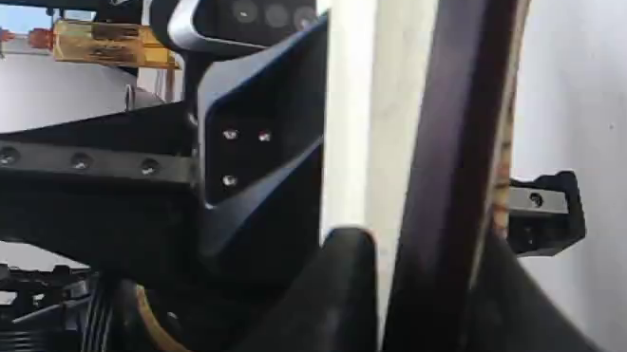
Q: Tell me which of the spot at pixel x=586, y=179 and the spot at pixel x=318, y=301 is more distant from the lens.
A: spot at pixel x=586, y=179
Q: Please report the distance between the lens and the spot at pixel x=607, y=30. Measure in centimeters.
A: 28.4
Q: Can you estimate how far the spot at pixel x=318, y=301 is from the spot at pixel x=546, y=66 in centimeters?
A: 25.0
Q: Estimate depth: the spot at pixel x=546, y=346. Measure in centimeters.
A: 8.2
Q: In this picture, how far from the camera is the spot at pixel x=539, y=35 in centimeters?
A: 32.7
